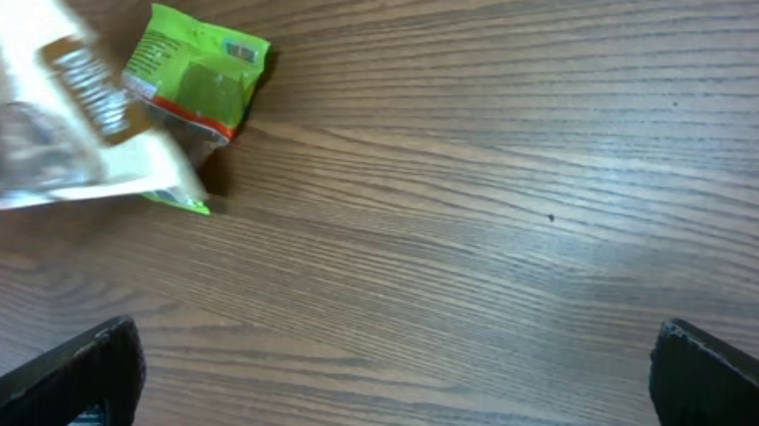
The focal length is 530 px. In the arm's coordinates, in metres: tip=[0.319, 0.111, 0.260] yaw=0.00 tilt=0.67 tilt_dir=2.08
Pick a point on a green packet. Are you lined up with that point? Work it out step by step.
Green packet: pixel (195, 63)
Where the gripper would land, going straight down: (547, 260)
Offset right in the picture: about -0.281 m
Offset up in the picture: about 0.159 m
Picture right, in the arm's axes = (cos(yaw), sin(yaw)) = (cos(0.00), sin(0.00)) = (1.000, 0.000)
Picture up, in the arm's axes = (-sin(yaw), cos(yaw)) = (0.000, 1.000)
Move = offset right * picture right + offset up * picture up = -0.281 * (1.000, 0.000) + 0.159 * (0.000, 1.000) = (-0.281, 0.159) m
New position = tip + move = (0.319, 0.111) + (-0.281, 0.159) = (0.038, 0.270) m
Distance to move = sqrt((-0.281)^2 + 0.159^2) = 0.323 m
Lined up (within 0.02 m)? 0.323 >= 0.02, so no
